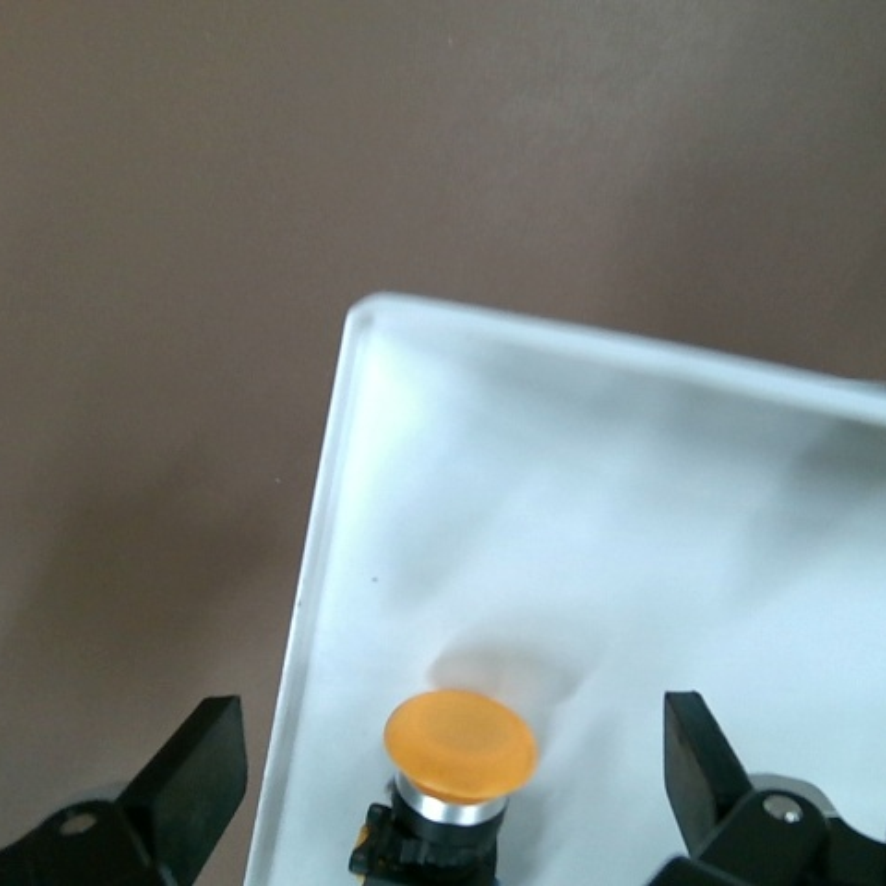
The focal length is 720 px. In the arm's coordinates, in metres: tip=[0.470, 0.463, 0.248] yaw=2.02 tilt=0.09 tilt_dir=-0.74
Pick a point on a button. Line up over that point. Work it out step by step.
Button: at (462, 748)
Spot straight below the gripper: (469, 648)
Gap right in the picture ~ 0.001 m
Gap up in the picture ~ -0.015 m
Picture right, in the arm's axes = (cos(yaw), sin(yaw)) = (cos(2.02), sin(2.02)) = (-0.434, 0.901)
Picture up, in the arm's axes = (-sin(yaw), cos(yaw)) = (-0.901, -0.434)
Move = gap right * picture right + gap up * picture up = 0.001 * (-0.434, 0.901) + (-0.015) * (-0.901, -0.434) = (0.013, 0.007) m
Goal = tip + move = (0.470, 0.463) + (0.013, 0.007) = (0.483, 0.470) m
Distance to move = sqrt(0.013**2 + 0.007**2) = 0.015 m
Lined up already (within 0.02 m)? 0.015 < 0.02, so yes
